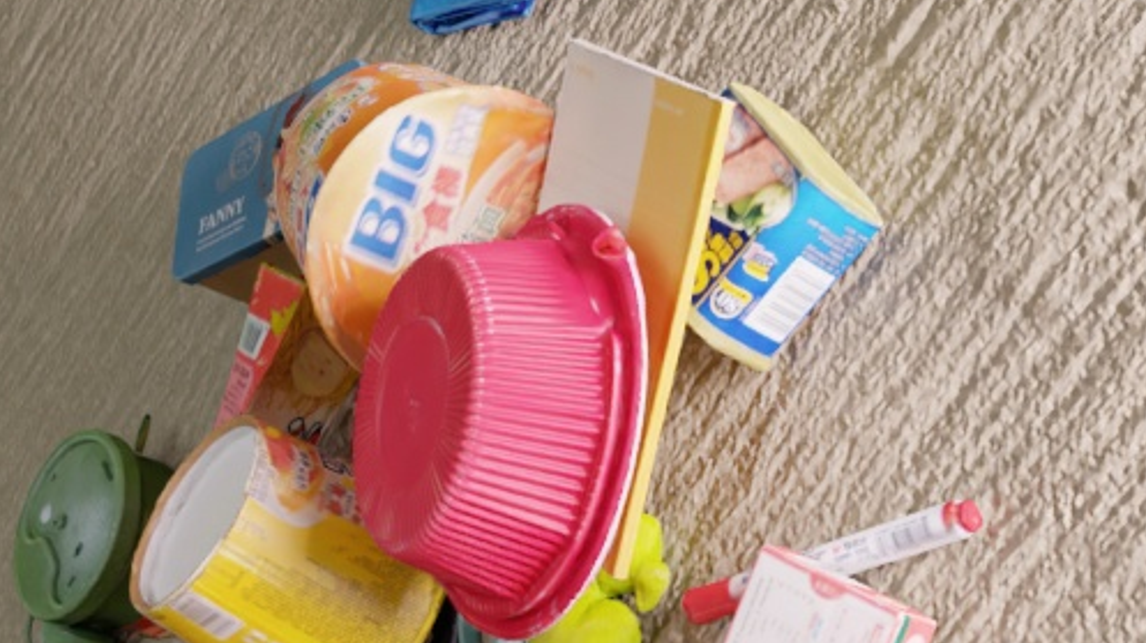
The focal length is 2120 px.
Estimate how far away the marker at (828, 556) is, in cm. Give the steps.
Opposite edges: (683, 610), (983, 513)
Real size parallel to the image plane ~ 12.8 cm
Apparent size = sqrt((983 - 683)**2 + (610 - 513)**2) = 315 px
Distance from the camera = focal length * real size / apparent size = 2120 * 12.8 / 315 = 86.1 cm
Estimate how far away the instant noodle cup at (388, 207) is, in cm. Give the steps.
Opposite edges: (312, 310), (551, 108)
Real size parallel to the image plane ~ 15.1 cm
Apparent size = sqrt((551 - 312)**2 + (310 - 108)**2) = 313 px
Distance from the camera = focal length * real size / apparent size = 2120 * 15.1 / 313 = 102.3 cm
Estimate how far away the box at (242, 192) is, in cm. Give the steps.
Opposite edges: (313, 80), (243, 297)
Real size parallel to the image plane ~ 12.7 cm
Apparent size = sqrt((313 - 243)**2 + (297 - 80)**2) = 228 px
Distance from the camera = focal length * real size / apparent size = 2120 * 12.7 / 228 = 118.1 cm
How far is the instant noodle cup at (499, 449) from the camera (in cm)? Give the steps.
Opposite edges: (559, 205), (498, 637)
Real size parallel to the image plane ~ 18.7 cm
Apparent size = sqrt((559 - 498)**2 + (637 - 205)**2) = 436 px
Distance from the camera = focal length * real size / apparent size = 2120 * 18.7 / 436 = 90.9 cm
